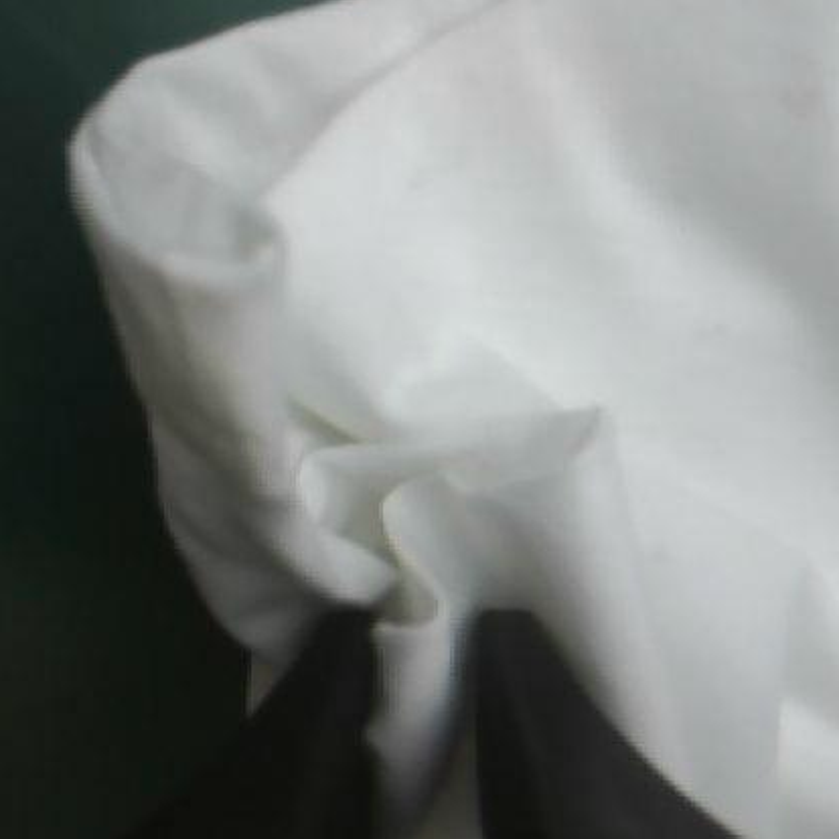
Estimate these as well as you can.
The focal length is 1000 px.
Query: what in-plane offset gets the end effector aligned with the T-shirt seen at (700,390) in the wrist cam view
Roughly is fine.
Result: Adjust 4 cm right and 3 cm up.
Query: How far must the jaws travel forward to reach the level of the T-shirt seen at (700,390)? Roughly is fine.
Result: Roughly 3 cm.
